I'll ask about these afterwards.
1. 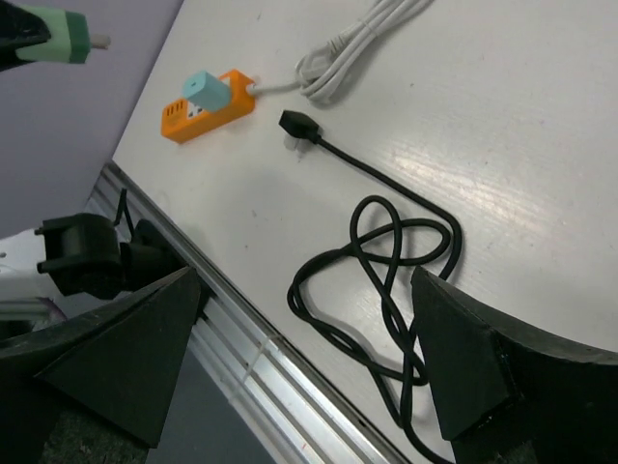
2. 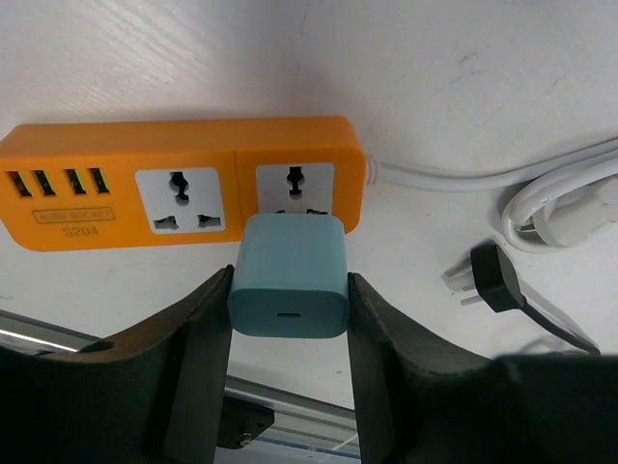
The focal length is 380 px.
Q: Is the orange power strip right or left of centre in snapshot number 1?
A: left
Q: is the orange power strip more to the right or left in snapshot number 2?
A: left
